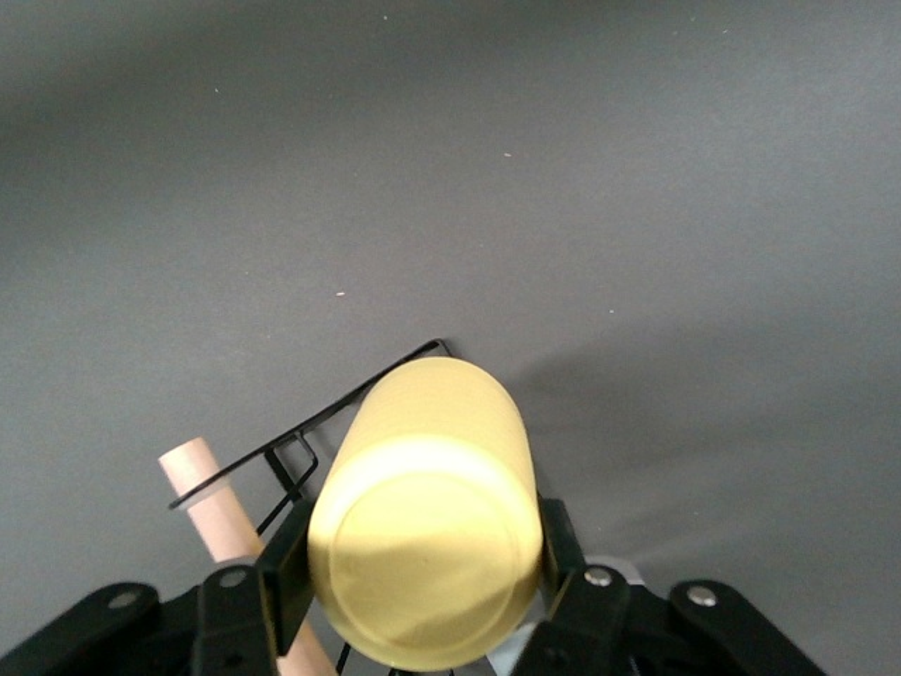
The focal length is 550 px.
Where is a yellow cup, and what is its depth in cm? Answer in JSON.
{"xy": [427, 527], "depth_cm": 13.8}
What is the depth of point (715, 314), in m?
0.32
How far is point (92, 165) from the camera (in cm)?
34.4
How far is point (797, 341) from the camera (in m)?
0.31
